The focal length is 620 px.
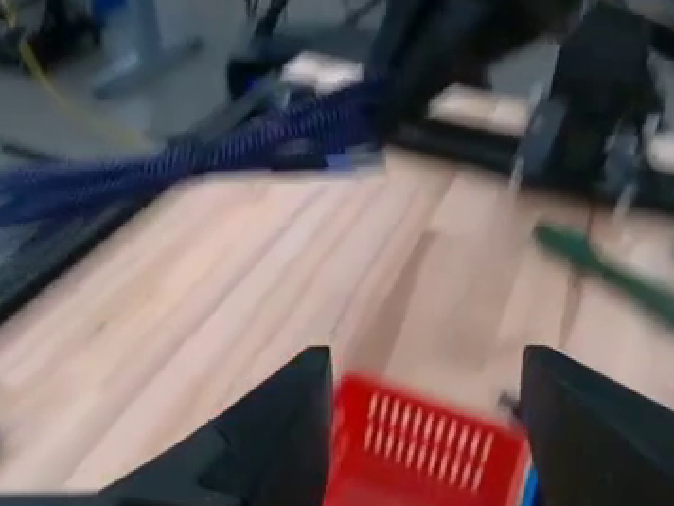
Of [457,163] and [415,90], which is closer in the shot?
[415,90]

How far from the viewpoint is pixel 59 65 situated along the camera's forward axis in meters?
2.968

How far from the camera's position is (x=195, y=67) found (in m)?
3.003

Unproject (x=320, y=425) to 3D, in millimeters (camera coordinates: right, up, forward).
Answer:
(-2, -26, 91)

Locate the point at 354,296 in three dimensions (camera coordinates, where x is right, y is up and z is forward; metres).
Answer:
(0.015, -0.036, 0.498)

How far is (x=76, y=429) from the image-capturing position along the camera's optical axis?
1.307ft

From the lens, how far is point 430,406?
1.138 feet

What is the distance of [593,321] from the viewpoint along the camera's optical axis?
1.569 ft

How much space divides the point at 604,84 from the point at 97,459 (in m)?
0.496

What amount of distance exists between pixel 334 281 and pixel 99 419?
205 mm

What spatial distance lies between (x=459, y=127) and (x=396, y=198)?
0.145 meters

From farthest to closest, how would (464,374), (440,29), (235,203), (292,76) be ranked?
(292,76) > (235,203) > (464,374) > (440,29)

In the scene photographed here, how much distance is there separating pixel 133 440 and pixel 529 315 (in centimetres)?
30.4

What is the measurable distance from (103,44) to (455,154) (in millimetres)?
2984

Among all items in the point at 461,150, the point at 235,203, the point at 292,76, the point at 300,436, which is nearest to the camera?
the point at 300,436

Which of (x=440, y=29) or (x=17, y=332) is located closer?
(x=440, y=29)

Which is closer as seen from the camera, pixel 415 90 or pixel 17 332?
pixel 415 90

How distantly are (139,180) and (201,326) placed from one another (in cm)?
27.9

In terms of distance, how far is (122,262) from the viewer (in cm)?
52.7

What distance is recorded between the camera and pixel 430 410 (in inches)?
13.71

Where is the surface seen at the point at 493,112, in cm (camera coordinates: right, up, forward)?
(19.0, 16.9, 73.7)

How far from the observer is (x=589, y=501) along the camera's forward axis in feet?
0.256

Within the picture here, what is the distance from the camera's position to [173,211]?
58.8 cm
